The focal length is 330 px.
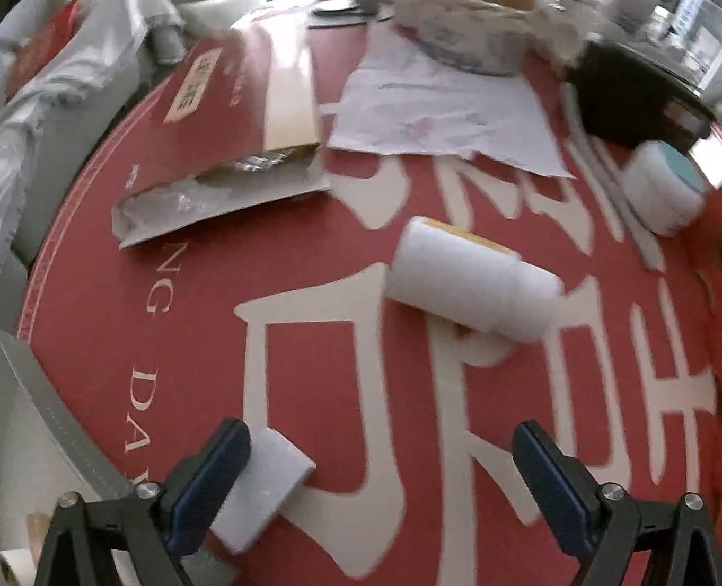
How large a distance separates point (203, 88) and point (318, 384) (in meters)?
0.232

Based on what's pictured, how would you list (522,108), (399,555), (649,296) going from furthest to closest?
(522,108) > (649,296) > (399,555)

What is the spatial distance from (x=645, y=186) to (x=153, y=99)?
0.425 meters

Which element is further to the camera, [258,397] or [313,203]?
[313,203]

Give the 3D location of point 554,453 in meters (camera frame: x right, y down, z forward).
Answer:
(0.059, 0.048, 0.078)

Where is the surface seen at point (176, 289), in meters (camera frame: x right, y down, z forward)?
(-0.093, -0.004, 0.148)

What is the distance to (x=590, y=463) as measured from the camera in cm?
10.7

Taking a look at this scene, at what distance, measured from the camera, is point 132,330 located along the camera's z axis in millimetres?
139

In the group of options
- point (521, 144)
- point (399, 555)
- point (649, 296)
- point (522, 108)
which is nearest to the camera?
point (399, 555)

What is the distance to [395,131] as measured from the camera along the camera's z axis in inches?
7.26

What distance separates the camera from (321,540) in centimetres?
10.1

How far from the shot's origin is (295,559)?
0.097m

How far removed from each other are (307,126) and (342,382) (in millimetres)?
132

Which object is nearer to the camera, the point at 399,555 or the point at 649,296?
the point at 399,555

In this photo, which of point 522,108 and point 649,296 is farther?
point 522,108

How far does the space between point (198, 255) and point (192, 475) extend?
11.5 centimetres

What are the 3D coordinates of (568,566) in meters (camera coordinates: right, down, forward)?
(0.094, 0.122, 0.086)

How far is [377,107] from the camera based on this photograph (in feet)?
0.638

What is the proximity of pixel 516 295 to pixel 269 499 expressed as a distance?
118 millimetres

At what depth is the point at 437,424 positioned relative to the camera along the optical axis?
119mm

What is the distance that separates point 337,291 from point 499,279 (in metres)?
0.069

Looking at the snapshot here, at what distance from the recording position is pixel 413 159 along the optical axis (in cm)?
17.8

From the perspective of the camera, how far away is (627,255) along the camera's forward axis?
6.01 inches
